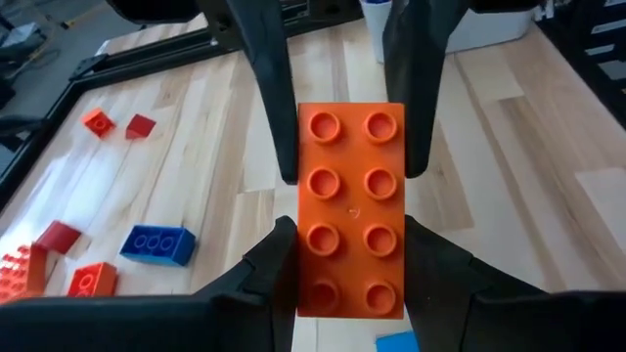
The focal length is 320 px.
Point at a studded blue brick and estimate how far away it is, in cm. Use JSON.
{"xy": [157, 244], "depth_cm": 30.0}
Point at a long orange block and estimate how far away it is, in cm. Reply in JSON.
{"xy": [350, 172], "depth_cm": 9.4}
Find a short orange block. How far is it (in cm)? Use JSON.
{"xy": [94, 280], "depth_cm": 29.5}
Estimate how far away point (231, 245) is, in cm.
30.4
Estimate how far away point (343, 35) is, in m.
0.474
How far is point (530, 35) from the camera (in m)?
0.371
